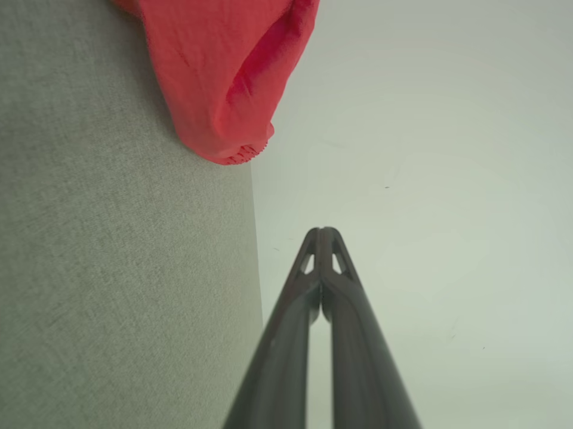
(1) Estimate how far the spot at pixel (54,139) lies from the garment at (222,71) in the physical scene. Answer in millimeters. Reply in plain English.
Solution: The spot at pixel (54,139) lies at a distance from the garment at (222,71) of about 74 mm.
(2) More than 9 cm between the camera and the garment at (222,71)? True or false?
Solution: True
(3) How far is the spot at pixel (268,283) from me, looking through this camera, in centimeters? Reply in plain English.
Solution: From the viewpoint of this photo, the spot at pixel (268,283) is 74.2 cm away.
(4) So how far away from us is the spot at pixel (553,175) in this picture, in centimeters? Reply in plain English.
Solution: The camera sees the spot at pixel (553,175) at a depth of 50.4 cm.
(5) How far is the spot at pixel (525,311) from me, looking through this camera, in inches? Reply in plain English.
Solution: The spot at pixel (525,311) has a depth from the camera of 26.7 in.
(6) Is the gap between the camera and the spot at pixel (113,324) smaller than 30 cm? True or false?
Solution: True
